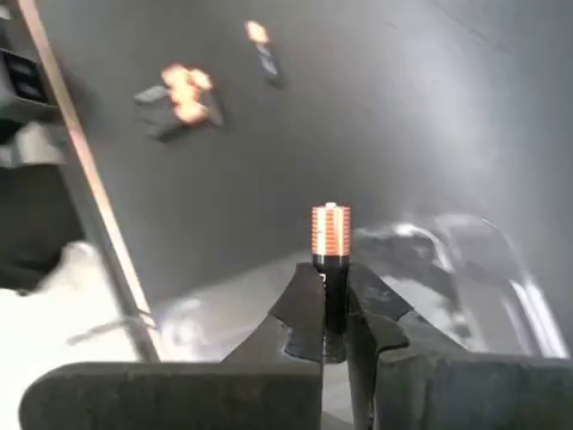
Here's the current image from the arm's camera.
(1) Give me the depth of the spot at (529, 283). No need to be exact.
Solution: About 25 cm from the camera.
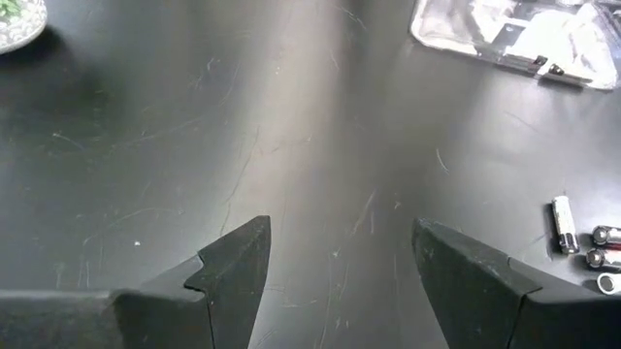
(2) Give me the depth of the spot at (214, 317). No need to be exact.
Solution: About 6 cm from the camera.
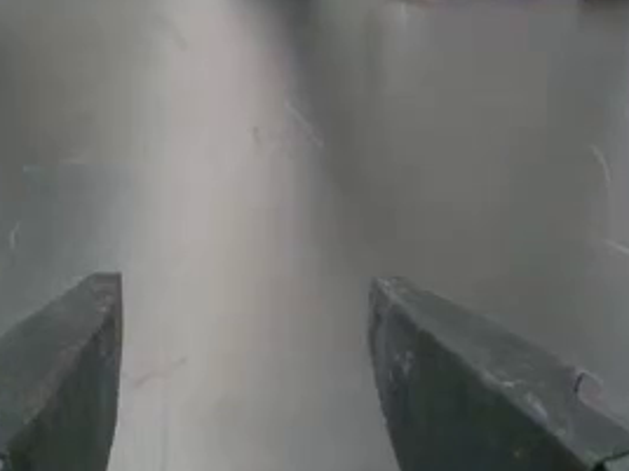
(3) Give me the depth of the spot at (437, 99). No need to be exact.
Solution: About 49 cm from the camera.
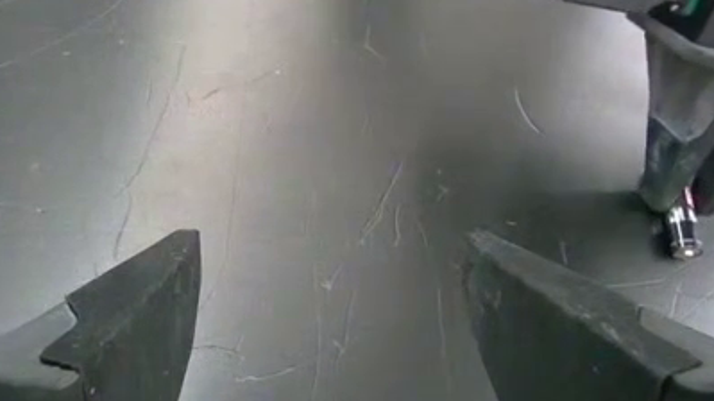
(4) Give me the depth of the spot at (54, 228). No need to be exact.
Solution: About 21 cm from the camera.
